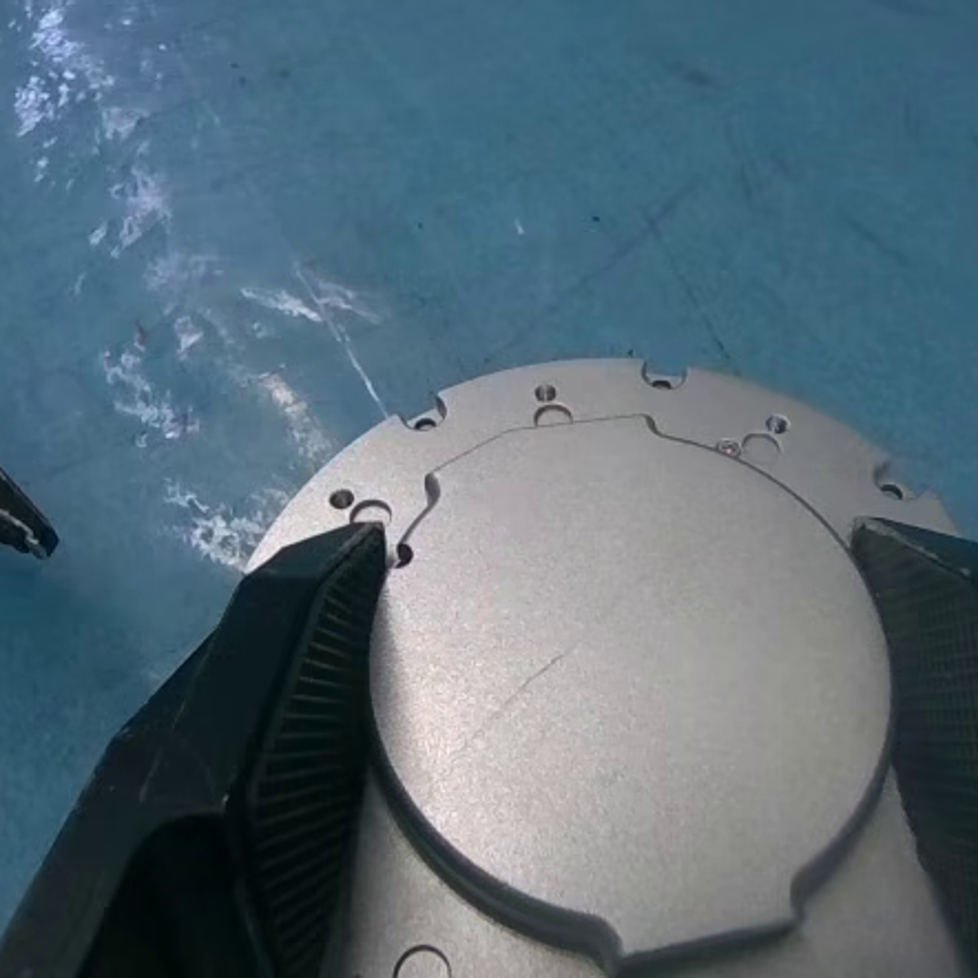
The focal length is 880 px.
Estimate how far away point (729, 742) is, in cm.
8.4
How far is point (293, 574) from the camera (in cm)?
8.5
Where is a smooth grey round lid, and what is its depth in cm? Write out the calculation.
Pixel: (629, 656)
Edge pixels: (387, 597), (874, 785)
Size in pixels = √((874 − 387)² + (785 − 597)²) = 522 px
Physical size ≈ 5.2 cm
Depth = focal length × physical size ÷ size in pixels = 880 × 5.2 ÷ 522 = 8.8 cm
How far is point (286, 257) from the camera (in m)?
0.193
